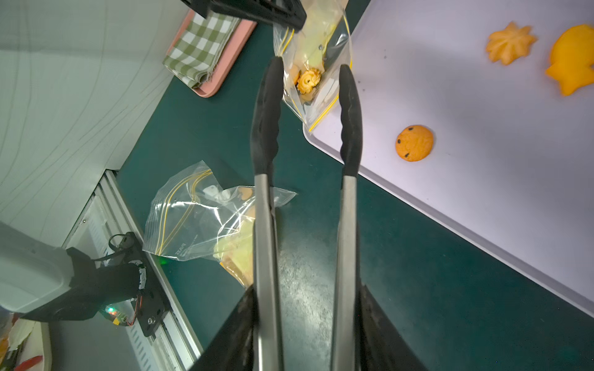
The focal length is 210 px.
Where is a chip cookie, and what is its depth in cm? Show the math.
Position in the image: (414, 142)
Endpoints: (408, 161), (420, 125)
Apparent size = √((420 − 408)² + (161 − 125)²) = 38 px
Real size ≈ 4.5 cm
Depth = focal length × real size ÷ apparent size = 210 × 4.5 ÷ 38 = 24.9 cm
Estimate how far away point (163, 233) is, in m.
0.320
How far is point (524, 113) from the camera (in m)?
0.223
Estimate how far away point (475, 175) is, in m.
0.230
